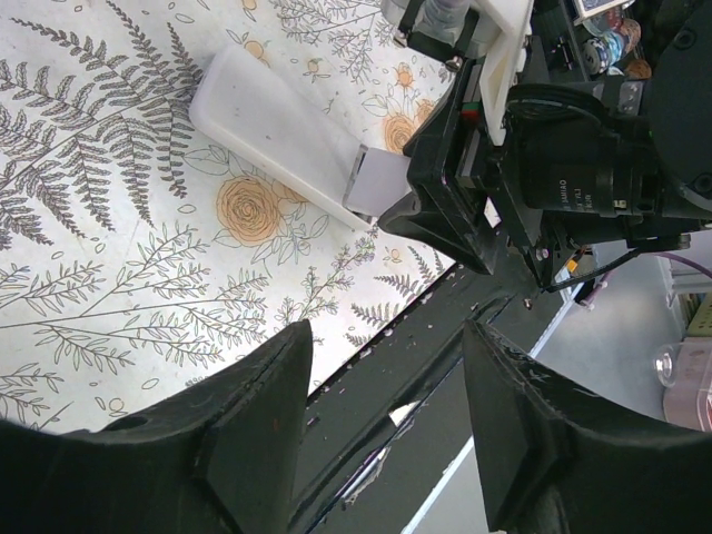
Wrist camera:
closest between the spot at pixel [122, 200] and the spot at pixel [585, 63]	the spot at pixel [122, 200]
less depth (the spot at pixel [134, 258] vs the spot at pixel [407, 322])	the spot at pixel [134, 258]
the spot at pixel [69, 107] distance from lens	23.0 centimetres
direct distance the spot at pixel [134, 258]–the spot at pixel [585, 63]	46.7 centimetres
